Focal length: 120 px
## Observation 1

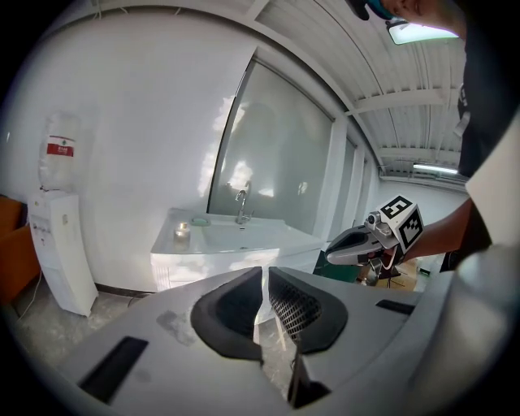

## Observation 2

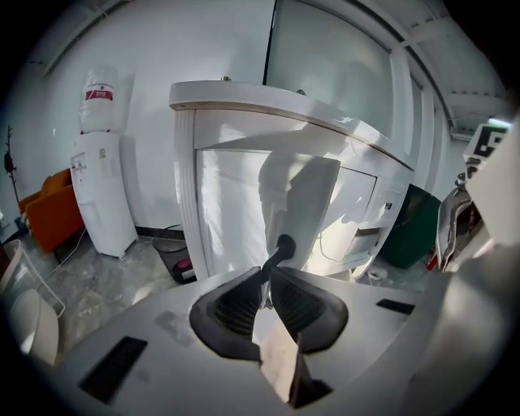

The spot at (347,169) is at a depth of 32 centimetres.
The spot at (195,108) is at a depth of 20 centimetres.
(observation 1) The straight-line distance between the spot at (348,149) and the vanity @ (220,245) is 283 centimetres.
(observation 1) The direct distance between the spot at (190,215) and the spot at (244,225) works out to 40 centimetres.
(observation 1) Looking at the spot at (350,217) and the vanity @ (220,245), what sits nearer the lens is the vanity @ (220,245).
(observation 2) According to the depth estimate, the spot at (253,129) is 25 centimetres from the camera.
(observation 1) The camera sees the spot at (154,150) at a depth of 60 centimetres.
